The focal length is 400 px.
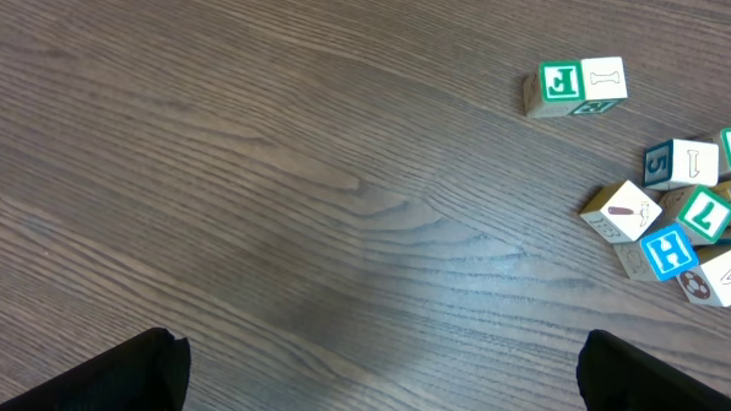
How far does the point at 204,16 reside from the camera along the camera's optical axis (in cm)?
32.6

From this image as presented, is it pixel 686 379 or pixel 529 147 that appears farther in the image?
pixel 529 147

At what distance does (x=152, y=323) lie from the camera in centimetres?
29.0

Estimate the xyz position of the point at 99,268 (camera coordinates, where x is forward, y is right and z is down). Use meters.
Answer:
(0.297, -0.199, 0.047)

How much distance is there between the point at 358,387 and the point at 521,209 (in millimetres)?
176

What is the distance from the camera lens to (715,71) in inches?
12.14

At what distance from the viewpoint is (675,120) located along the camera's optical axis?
30.3cm

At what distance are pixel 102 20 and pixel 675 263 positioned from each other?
0.466 meters

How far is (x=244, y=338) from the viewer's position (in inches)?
11.27

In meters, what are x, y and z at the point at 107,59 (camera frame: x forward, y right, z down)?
(0.322, -0.209, -0.118)

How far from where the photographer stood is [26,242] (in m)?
0.301

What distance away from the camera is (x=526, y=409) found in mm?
275

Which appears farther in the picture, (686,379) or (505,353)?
(505,353)

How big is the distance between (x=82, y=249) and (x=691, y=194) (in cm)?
43.6

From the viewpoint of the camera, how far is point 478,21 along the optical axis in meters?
0.320

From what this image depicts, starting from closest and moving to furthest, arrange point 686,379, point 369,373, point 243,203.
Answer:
1. point 686,379
2. point 369,373
3. point 243,203

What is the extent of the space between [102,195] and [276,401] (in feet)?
0.668

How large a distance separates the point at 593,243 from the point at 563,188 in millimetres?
46

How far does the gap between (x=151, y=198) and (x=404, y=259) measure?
0.197 metres

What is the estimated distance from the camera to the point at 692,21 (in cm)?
31.5

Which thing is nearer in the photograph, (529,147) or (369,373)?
(369,373)

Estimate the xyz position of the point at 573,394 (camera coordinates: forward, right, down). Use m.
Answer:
(0.275, 0.147, 0.133)

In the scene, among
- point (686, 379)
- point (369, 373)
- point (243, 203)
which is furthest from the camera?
point (243, 203)
